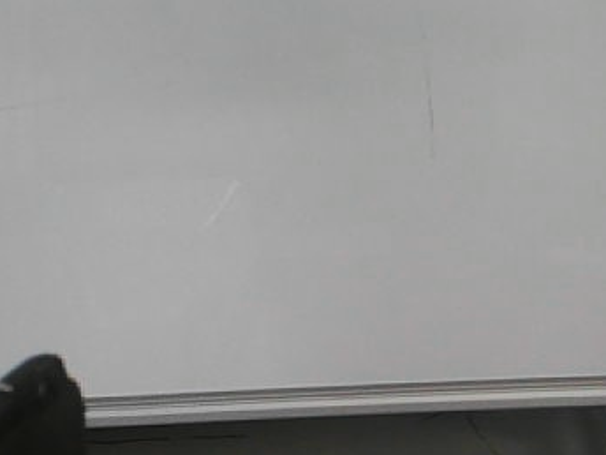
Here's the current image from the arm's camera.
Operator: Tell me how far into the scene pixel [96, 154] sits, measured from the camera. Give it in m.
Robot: 0.370
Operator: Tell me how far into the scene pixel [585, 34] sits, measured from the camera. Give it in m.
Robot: 0.340
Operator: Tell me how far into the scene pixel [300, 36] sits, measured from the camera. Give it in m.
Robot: 0.341
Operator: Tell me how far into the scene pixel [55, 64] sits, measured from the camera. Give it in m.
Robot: 0.349
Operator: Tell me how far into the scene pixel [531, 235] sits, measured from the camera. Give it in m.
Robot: 0.388
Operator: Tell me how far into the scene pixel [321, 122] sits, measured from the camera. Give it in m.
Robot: 0.361
